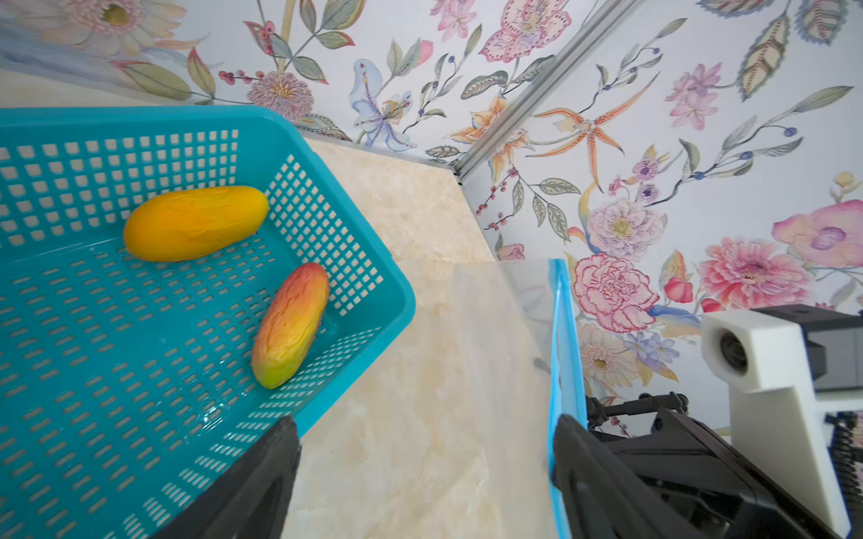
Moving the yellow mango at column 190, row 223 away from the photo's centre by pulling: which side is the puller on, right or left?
left
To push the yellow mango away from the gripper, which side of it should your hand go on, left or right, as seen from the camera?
right
